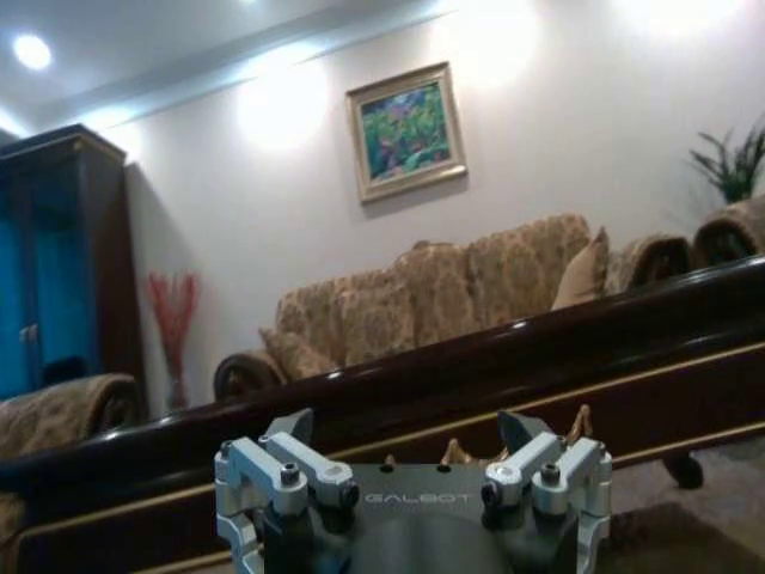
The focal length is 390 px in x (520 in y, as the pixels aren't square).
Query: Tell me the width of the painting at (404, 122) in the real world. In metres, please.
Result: 0.761
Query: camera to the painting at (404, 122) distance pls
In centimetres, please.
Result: 284.2
